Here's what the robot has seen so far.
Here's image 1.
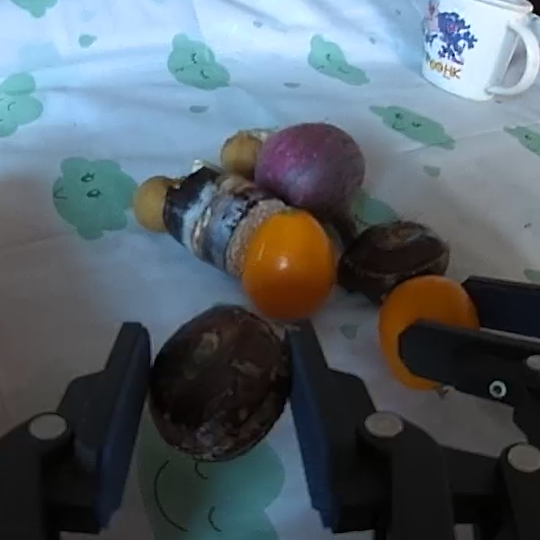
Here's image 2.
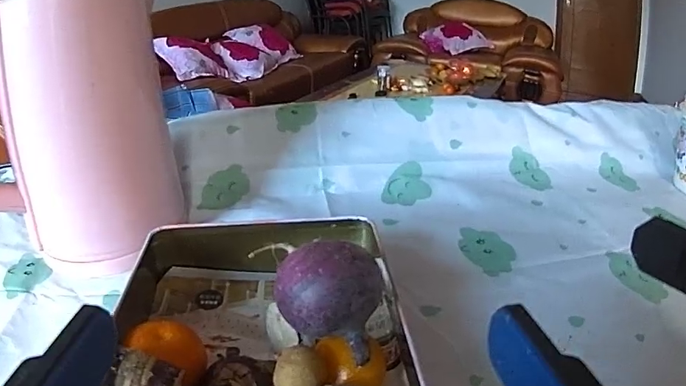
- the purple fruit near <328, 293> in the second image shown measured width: 4.9 centimeters
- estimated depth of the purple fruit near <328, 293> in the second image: 18.9 centimeters
